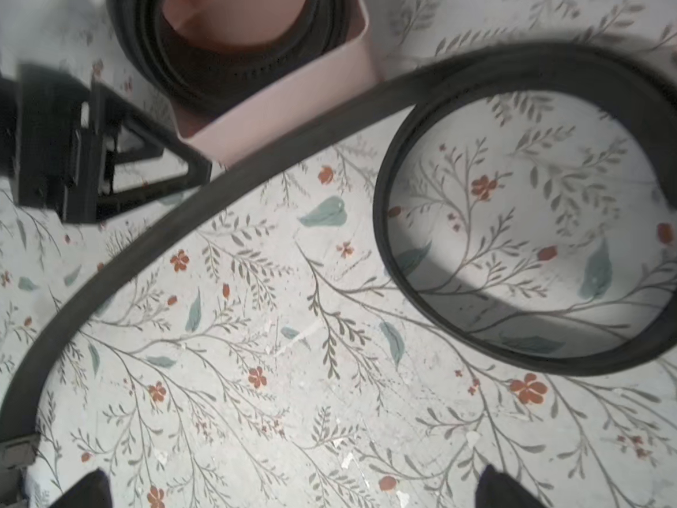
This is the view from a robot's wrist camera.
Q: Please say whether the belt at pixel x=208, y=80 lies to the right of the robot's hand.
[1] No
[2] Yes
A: [1] No
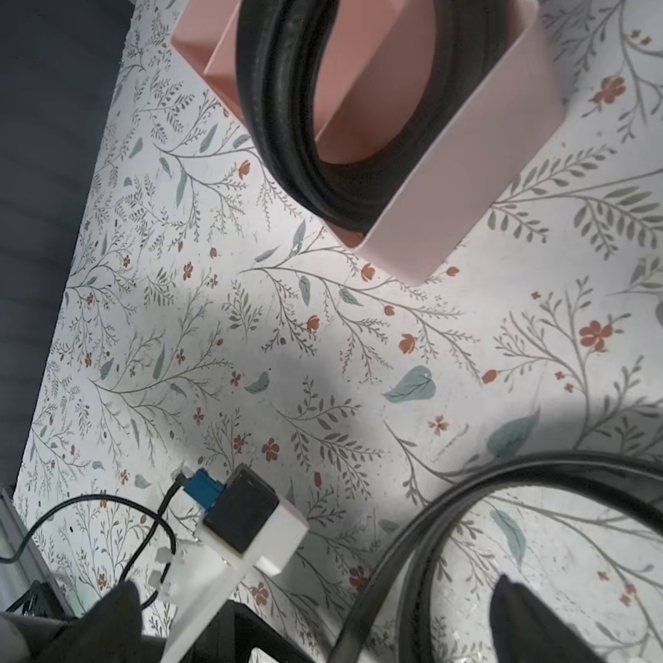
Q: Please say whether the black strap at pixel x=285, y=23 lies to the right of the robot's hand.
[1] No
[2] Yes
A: [1] No
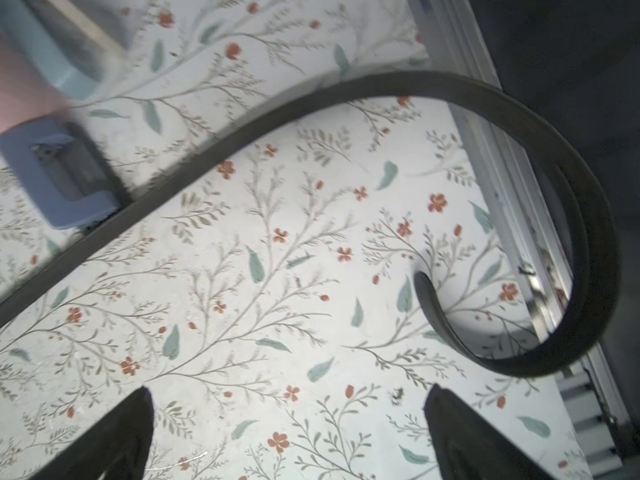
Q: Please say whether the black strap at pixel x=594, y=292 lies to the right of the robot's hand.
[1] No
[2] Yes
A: [2] Yes
